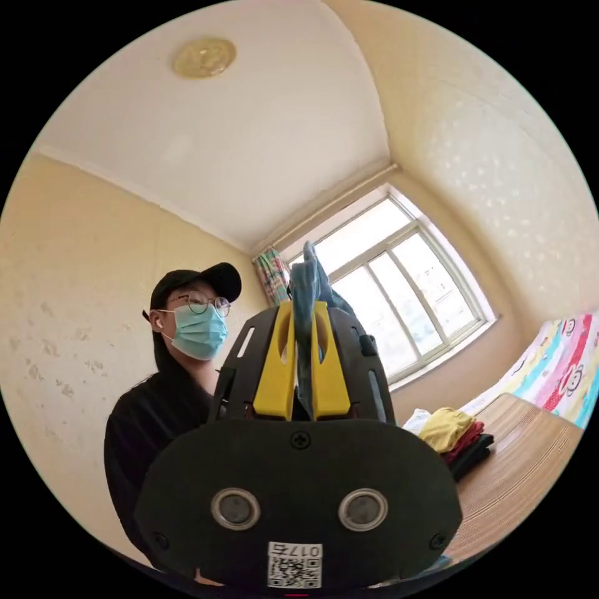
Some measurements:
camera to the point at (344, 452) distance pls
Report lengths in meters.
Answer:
roughly 0.040 m
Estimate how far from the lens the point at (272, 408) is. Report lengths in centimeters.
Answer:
roughly 5.8 cm
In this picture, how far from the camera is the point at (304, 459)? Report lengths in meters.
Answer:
roughly 0.038 m
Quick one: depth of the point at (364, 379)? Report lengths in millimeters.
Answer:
roughly 68 mm
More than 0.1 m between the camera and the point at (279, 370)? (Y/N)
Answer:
N
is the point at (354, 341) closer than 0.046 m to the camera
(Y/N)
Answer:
N
